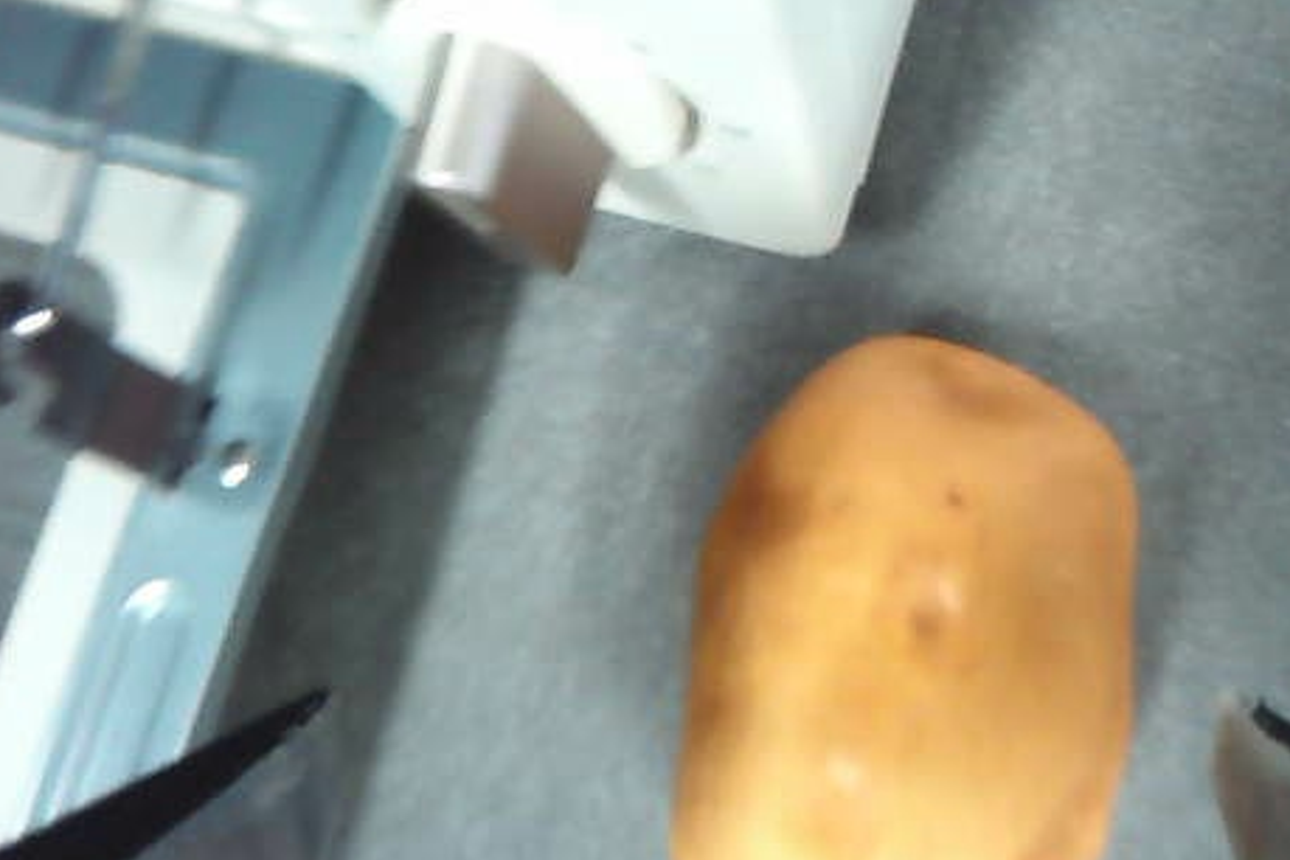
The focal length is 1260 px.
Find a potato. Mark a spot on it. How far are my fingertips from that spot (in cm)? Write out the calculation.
Where the fingertips would meet: at (802, 723), depth ≈ 13.4 cm
Potato: at (911, 661), depth ≈ 16.2 cm
Ahead = object depth − fingertip depth = 16.2 − 13.4 = 2.8 cm
Right of the fingertips ≈ 1.4 cm
Down from the fingertips ≈ -0.2 cm
Total distance = √(ahead² + right² + down²) = √(2.8² + 1.4² + (-0.2)²) = 3.1 cm
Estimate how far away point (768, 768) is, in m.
0.17
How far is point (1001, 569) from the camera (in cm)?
16.3
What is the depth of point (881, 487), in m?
0.17
